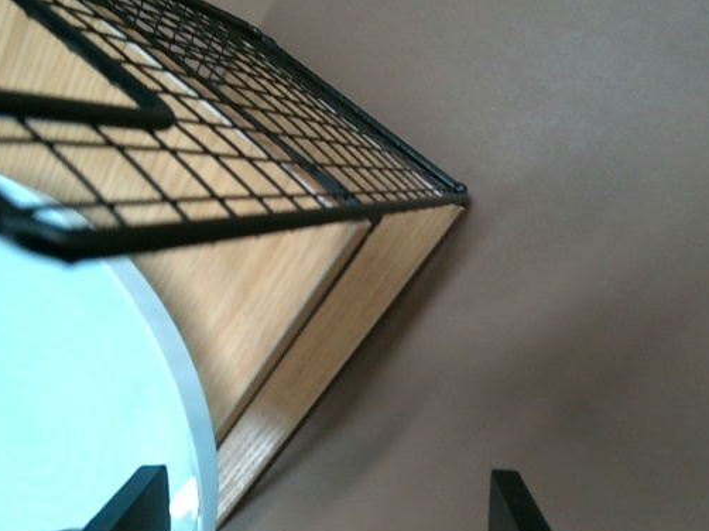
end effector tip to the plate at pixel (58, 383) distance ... 10.1 cm
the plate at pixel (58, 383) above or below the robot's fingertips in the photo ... above
